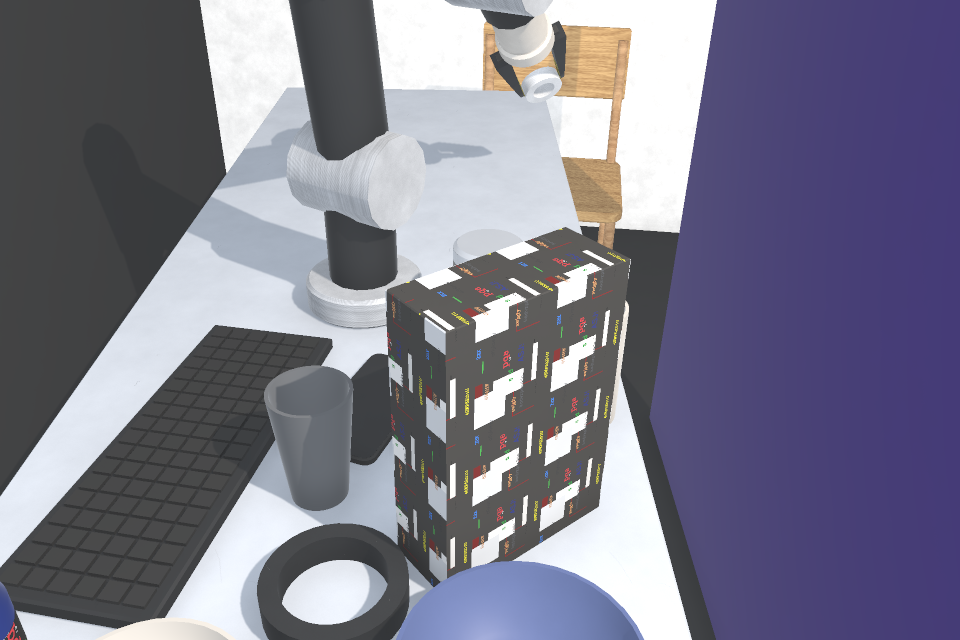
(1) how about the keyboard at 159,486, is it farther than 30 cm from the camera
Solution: yes
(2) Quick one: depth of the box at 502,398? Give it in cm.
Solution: I'd say 51.1 cm.
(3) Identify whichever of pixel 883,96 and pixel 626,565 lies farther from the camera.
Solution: Pixel 883,96, by depth.
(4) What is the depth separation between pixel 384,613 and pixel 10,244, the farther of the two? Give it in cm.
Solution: Roughly 40.6 cm.
